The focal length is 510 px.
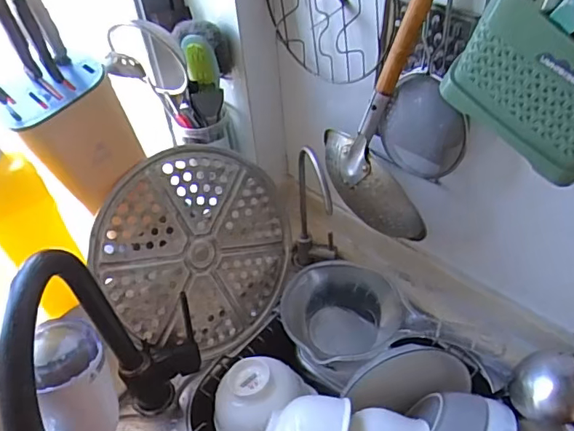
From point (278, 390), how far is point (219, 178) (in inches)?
11.22

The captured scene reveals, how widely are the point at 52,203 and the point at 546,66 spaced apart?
1.622 ft

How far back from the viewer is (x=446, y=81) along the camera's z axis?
0.47 metres

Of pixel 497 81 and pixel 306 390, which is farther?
pixel 306 390

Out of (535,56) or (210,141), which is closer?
(535,56)

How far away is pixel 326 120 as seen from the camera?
0.93 m

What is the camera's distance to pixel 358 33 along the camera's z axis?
581mm

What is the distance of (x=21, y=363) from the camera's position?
1.123 feet

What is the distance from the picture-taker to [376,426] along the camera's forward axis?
564 mm

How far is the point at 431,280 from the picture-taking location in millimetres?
729

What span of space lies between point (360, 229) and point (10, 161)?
1.623ft

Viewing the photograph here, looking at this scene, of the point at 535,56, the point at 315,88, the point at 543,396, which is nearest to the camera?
the point at 535,56

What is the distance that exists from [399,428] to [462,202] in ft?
0.92

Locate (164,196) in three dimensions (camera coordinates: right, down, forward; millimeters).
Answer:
(-157, -24, 658)

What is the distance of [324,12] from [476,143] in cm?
22.9

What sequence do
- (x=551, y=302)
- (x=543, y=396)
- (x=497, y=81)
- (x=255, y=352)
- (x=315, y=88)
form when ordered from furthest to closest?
(x=315, y=88), (x=255, y=352), (x=551, y=302), (x=543, y=396), (x=497, y=81)

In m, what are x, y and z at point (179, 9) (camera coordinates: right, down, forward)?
(-0.144, -0.275, 0.685)

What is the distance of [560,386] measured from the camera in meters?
0.56

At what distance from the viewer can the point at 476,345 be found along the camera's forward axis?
24.36 inches

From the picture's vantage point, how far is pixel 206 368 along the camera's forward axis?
2.326 feet

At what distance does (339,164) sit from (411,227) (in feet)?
0.38

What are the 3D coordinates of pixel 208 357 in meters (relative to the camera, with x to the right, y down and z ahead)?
(-0.109, 0.197, 0.713)

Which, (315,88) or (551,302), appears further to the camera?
(315,88)
